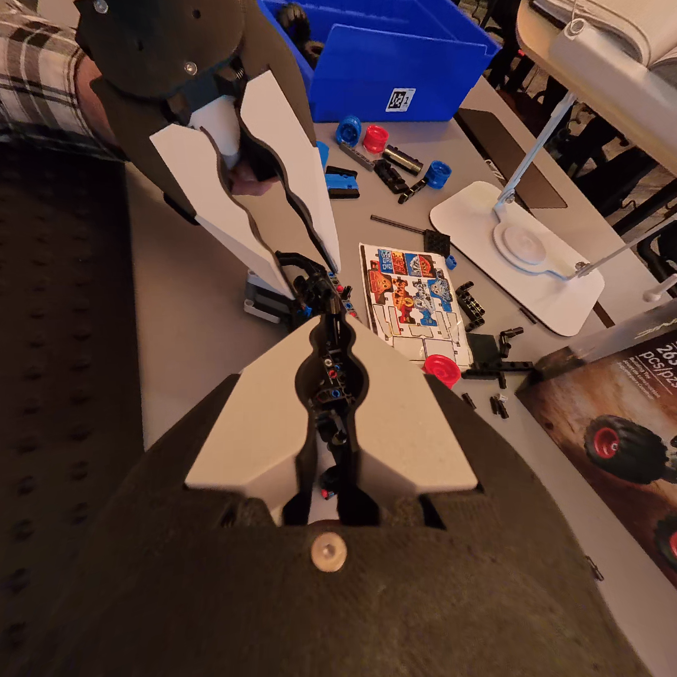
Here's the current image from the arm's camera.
Q: So how far is the surface at (83, 126) from the surface at (319, 302) in millimetres? Leave out the unit.
A: 218
Q: How much depth separates the surface at (319, 302) from the surface at (598, 543) in millimetres? Leave out the unit.
A: 90
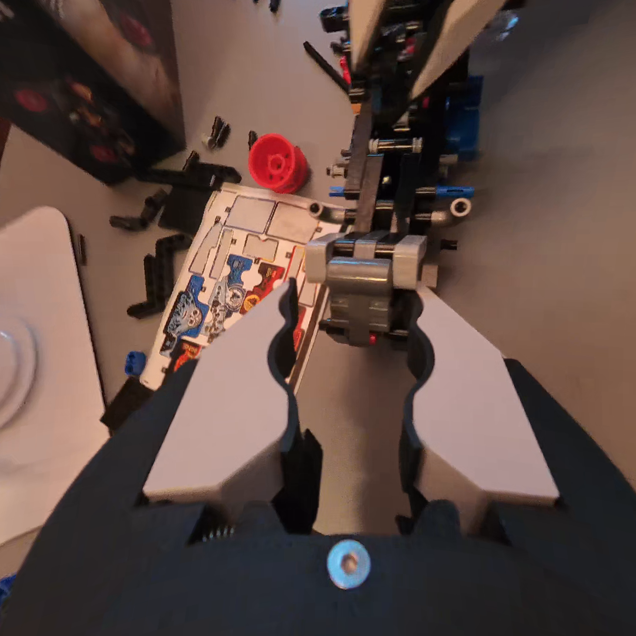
Q: So how far is the surface at (238, 67) from the surface at (421, 250) in millimetres? Leave out the unit.
A: 239
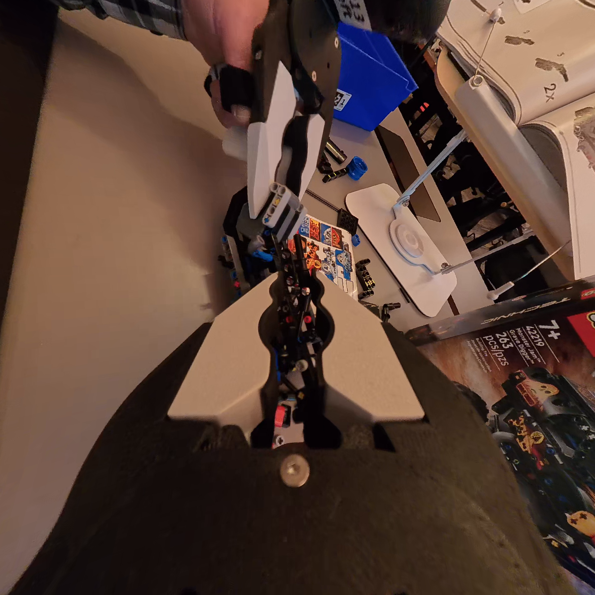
Q: So how far is the surface at (509, 53) from the surface at (469, 150) in millimetres? Leave out the unit.
A: 1687
